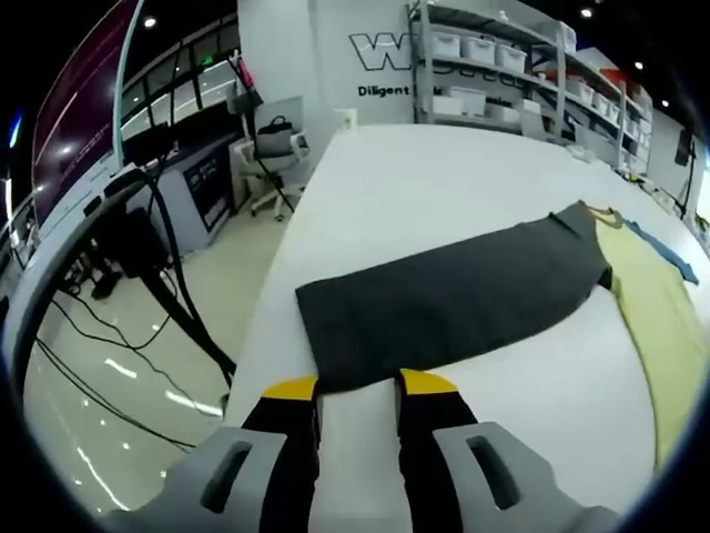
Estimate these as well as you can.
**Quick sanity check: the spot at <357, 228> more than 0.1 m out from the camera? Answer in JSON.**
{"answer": true}

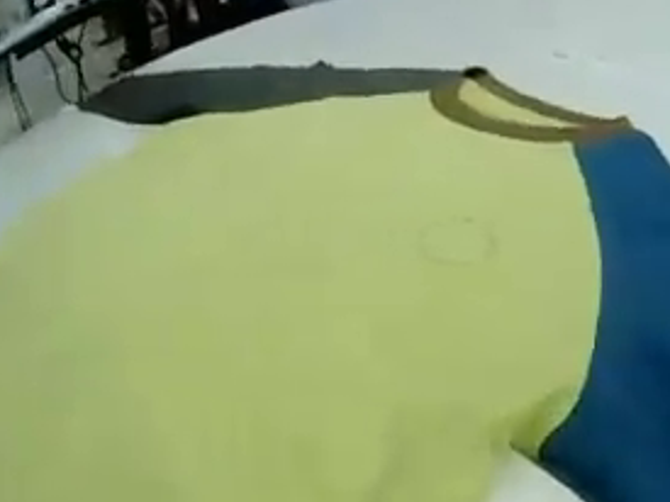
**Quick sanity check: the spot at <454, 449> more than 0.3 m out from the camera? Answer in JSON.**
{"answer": false}

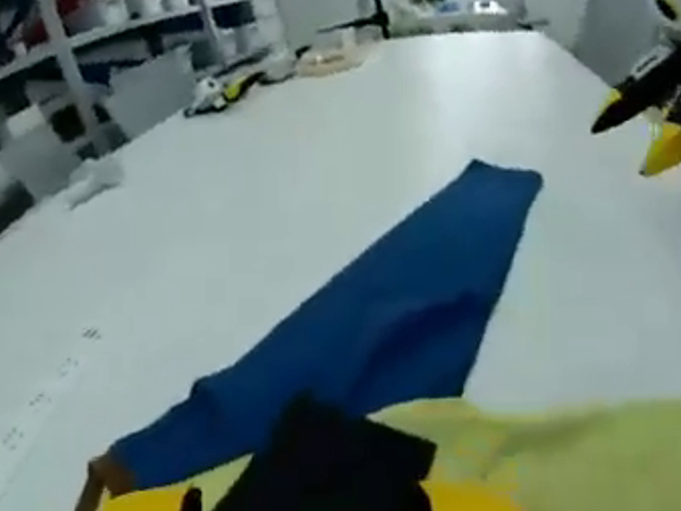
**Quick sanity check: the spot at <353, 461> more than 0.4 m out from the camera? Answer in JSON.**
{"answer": false}

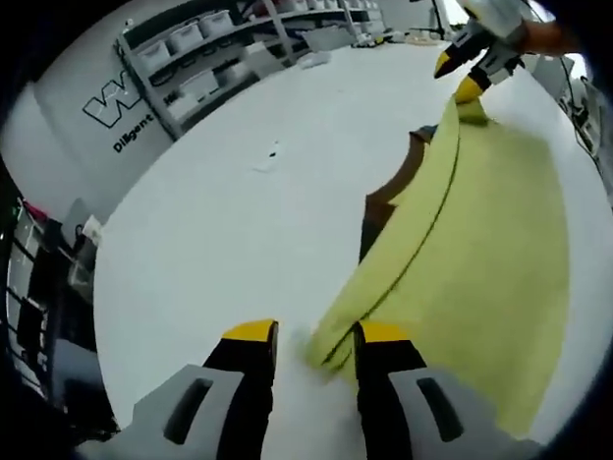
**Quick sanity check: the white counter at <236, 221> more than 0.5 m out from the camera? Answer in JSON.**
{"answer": false}

